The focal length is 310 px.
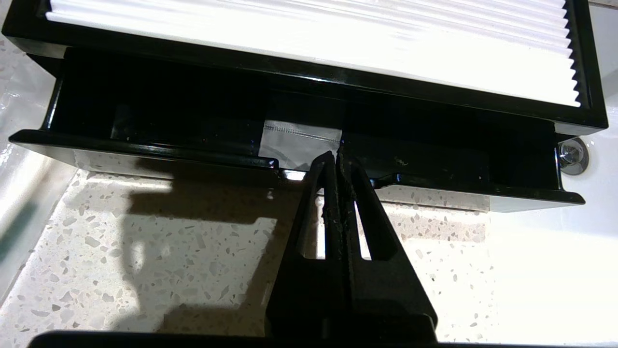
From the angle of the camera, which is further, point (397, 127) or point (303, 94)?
point (397, 127)

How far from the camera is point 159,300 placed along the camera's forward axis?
0.476 ft

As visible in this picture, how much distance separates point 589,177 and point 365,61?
0.424 metres

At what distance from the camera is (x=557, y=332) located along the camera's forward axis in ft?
1.029

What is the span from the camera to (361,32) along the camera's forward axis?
0.118 m

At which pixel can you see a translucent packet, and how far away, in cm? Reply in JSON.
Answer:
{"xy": [299, 142], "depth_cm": 15.7}

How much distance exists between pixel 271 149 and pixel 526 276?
0.324 m

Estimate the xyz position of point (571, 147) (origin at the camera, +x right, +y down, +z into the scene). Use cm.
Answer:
(32.7, -3.9, 38.8)

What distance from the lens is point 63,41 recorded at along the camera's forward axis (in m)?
0.097

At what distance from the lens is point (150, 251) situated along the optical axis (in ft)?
0.489

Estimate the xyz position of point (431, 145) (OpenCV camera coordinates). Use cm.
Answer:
(6.6, -1.8, 16.9)

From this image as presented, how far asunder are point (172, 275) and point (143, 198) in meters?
0.040

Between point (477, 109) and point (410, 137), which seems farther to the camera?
point (410, 137)

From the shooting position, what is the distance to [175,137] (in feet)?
0.496

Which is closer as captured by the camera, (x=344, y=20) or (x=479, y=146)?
(x=344, y=20)

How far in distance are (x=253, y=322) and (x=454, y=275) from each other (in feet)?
0.364

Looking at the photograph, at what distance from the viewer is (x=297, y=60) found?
0.109 metres

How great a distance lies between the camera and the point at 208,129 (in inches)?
6.06
